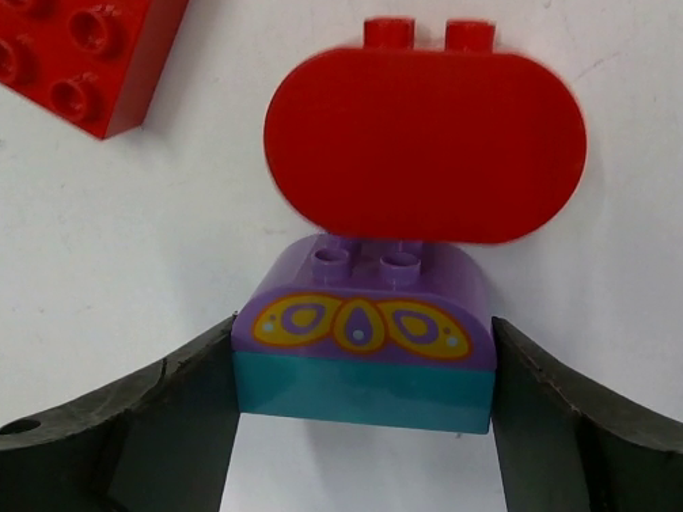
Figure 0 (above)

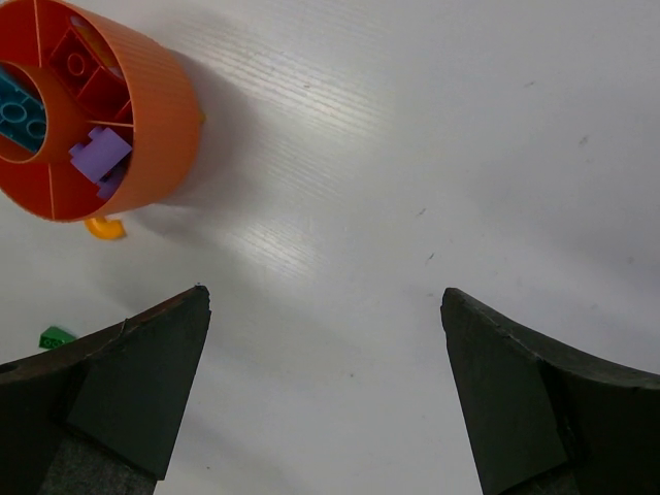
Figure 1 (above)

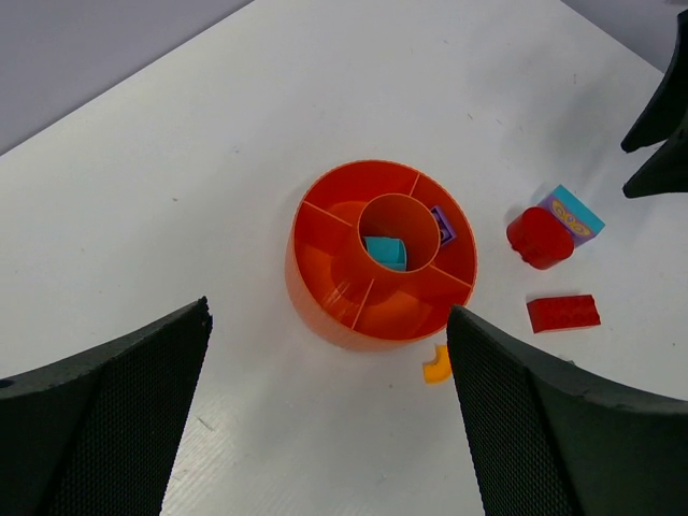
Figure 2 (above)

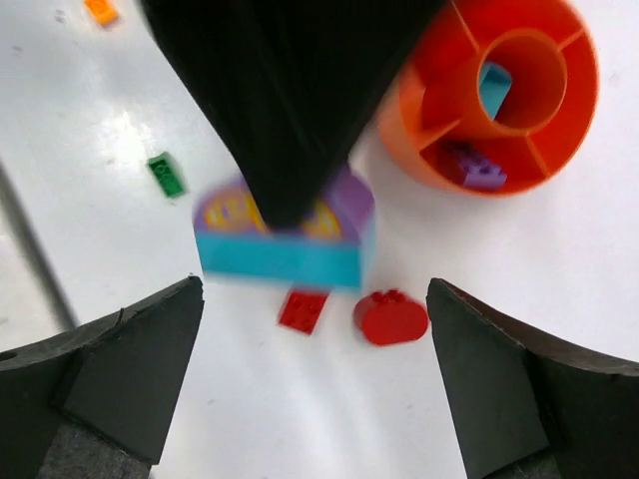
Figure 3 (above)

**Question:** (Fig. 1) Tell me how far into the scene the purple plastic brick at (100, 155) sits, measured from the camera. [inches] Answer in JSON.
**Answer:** {"result_in": 9.8}

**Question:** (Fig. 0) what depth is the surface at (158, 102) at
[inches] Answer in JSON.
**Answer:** {"result_in": 5.6}

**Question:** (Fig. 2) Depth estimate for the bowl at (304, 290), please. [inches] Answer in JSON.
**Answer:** {"result_in": 11.6}

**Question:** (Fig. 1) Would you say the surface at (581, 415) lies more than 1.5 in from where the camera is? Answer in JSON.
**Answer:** {"result": true}

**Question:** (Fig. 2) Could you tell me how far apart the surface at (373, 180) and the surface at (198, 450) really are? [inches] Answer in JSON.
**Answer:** {"result_in": 10.4}

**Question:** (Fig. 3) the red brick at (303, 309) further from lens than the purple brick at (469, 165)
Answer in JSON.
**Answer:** {"result": true}

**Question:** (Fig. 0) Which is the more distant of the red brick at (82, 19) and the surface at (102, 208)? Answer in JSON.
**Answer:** {"result": "surface at (102, 208)"}

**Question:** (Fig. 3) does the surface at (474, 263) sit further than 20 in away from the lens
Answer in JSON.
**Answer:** {"result": false}

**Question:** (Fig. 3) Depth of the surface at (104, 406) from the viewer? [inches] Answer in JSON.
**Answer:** {"result_in": 3.4}

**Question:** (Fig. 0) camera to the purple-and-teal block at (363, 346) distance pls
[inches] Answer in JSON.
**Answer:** {"result_in": 4.8}

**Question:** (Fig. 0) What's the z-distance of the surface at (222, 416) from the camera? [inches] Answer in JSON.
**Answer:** {"result_in": 5.0}

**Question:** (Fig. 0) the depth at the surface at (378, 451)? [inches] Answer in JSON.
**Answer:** {"result_in": 7.2}

